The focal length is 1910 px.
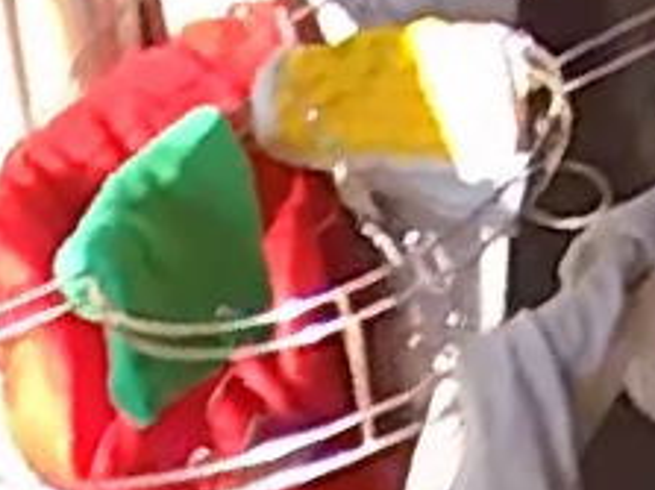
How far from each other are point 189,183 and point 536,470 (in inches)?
10.60

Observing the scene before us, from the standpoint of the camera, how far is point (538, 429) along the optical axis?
0.599 metres

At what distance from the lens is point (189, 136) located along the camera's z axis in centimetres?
81.6

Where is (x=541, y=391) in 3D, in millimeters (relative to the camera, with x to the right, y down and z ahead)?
(67, 46, 598)

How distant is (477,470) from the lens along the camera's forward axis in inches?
23.30

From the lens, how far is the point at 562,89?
2.453ft

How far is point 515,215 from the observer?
29.49 inches

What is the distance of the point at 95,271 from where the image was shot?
2.506 feet

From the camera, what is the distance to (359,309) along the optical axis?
66.0 centimetres

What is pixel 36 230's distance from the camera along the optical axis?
871mm

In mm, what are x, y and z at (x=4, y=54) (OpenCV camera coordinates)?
(-162, -96, 964)

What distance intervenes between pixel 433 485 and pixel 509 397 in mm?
56

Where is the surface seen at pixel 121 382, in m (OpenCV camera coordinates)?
(-0.084, 0.056, 0.783)

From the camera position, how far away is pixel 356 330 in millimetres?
658
